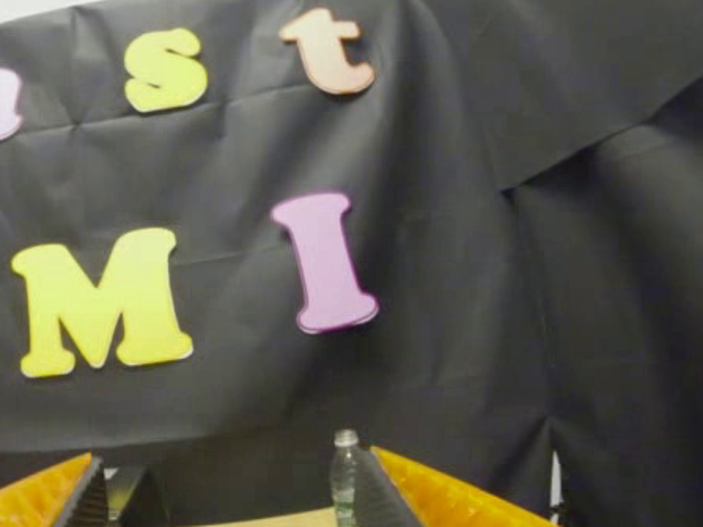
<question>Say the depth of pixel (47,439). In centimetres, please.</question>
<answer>81</answer>
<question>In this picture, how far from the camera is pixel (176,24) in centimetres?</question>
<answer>109</answer>
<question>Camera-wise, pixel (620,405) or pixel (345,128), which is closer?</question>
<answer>pixel (620,405)</answer>
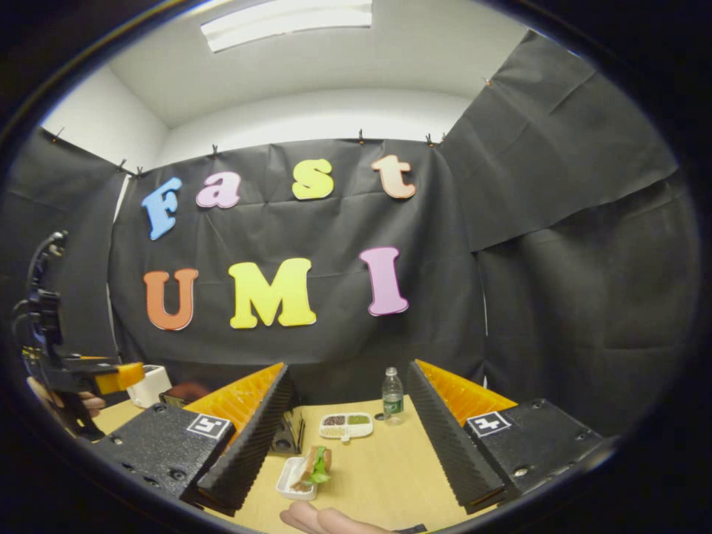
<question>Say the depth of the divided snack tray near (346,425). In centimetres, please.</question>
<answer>57</answer>
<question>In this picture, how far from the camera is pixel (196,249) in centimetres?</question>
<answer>87</answer>
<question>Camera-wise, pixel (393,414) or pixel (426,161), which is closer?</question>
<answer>pixel (393,414)</answer>
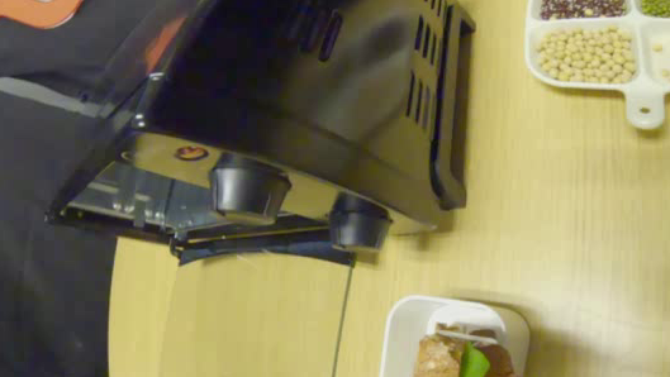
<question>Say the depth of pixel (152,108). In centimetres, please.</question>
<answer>12</answer>
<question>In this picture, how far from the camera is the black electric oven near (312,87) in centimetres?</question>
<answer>17</answer>
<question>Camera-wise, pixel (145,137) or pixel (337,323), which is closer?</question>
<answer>pixel (145,137)</answer>
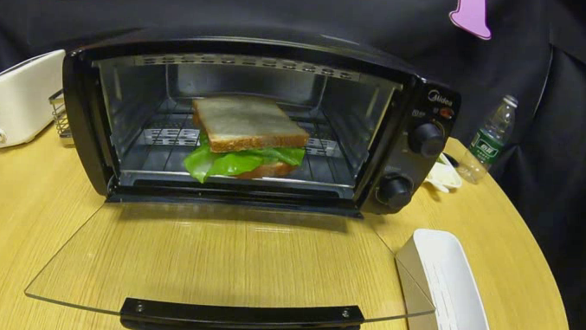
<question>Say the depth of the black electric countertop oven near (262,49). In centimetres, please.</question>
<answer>18</answer>
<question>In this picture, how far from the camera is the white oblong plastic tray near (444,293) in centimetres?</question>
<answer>22</answer>
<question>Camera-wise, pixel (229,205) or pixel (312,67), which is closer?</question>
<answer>pixel (312,67)</answer>
